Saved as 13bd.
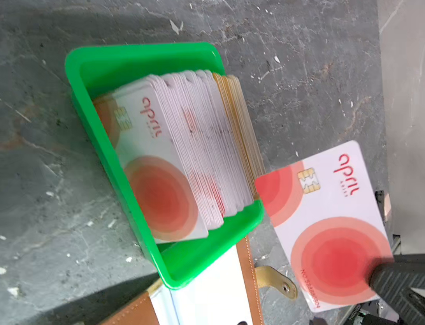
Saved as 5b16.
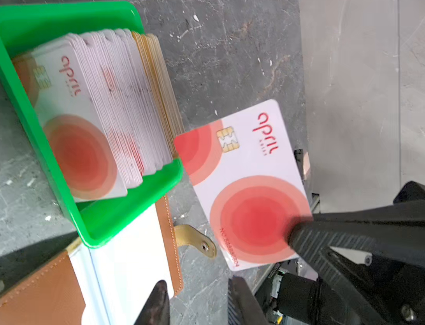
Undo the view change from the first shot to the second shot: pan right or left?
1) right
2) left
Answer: 2) left
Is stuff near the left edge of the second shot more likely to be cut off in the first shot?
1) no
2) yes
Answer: 1) no
